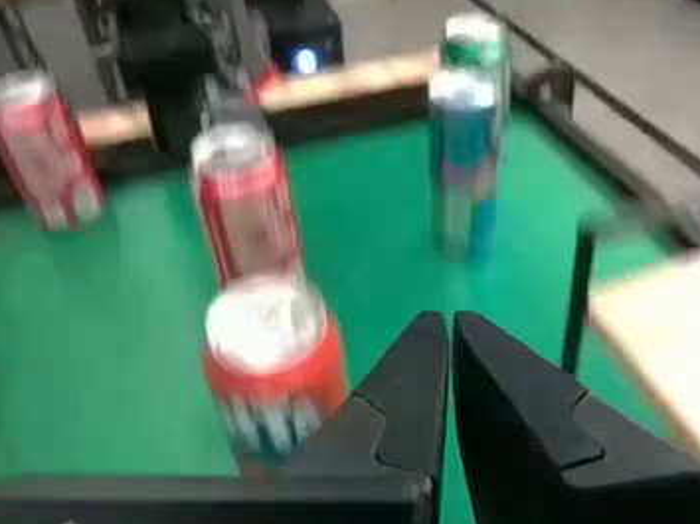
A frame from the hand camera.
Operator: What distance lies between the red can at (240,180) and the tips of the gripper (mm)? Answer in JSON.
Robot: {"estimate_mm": 318}
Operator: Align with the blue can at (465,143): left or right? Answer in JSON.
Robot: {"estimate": "right"}
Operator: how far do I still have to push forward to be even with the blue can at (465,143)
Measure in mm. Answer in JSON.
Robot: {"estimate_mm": 348}
